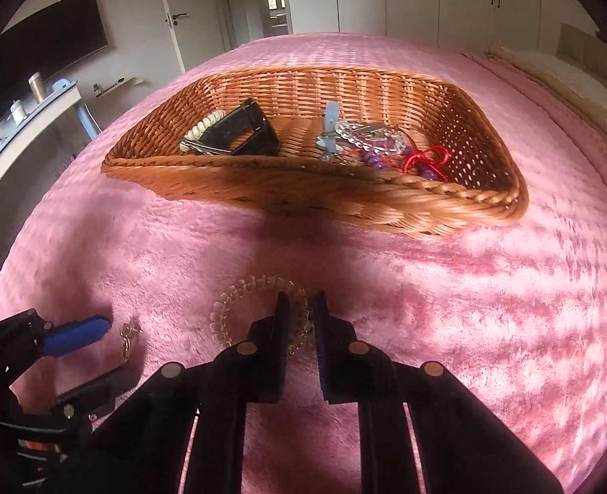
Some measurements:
How much farther into the scene does the spot at x=345, y=128 lie than the spot at x=275, y=268, in m? No need to be exact. Just the number.
=> 0.04
Distance from camera to the black hair clip near x=239, y=135 minus distance to the spot at x=158, y=365: what is it, in m? No need to be exact. Just the number. Not visible? Then just say "not visible".
=> 0.09
ok so the spot at x=202, y=324 and the spot at x=389, y=430, which one is further away from the camera in this shot
=> spot at x=202, y=324
